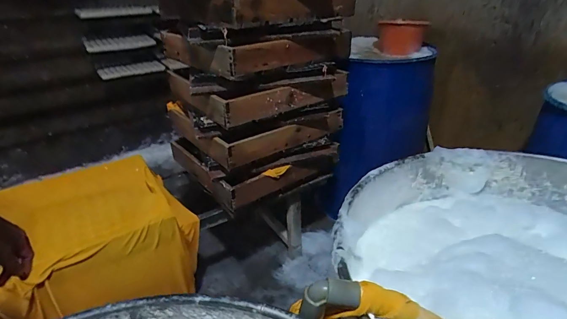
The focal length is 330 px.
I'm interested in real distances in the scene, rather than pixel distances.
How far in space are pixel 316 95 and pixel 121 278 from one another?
910 mm

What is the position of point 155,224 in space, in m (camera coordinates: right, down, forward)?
(-0.436, 0.222, 1.139)

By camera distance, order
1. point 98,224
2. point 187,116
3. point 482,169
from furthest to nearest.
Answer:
1. point 187,116
2. point 98,224
3. point 482,169

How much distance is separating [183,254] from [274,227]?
2.076 ft

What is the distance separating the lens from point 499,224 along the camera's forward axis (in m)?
0.834

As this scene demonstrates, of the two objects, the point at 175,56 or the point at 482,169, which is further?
the point at 175,56

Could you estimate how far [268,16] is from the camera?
1.072 meters

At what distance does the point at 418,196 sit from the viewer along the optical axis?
977 mm

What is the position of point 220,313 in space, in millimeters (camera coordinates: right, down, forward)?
(-99, 242, 524)

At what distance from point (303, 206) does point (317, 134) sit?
793mm

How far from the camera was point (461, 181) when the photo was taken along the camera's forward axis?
948mm

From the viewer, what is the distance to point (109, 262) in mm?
1046

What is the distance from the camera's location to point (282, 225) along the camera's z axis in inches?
69.59

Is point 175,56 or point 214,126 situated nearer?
point 214,126

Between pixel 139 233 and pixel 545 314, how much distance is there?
1.049m

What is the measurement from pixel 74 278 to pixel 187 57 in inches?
31.16

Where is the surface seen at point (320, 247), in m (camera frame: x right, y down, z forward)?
(0.188, 0.448, 1.706)

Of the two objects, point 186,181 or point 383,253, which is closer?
point 383,253

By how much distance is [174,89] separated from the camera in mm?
1403

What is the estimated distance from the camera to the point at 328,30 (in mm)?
1156

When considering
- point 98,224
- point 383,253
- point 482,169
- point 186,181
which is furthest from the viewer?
point 186,181

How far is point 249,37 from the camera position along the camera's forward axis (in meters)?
1.020

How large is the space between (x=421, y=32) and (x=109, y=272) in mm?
1536
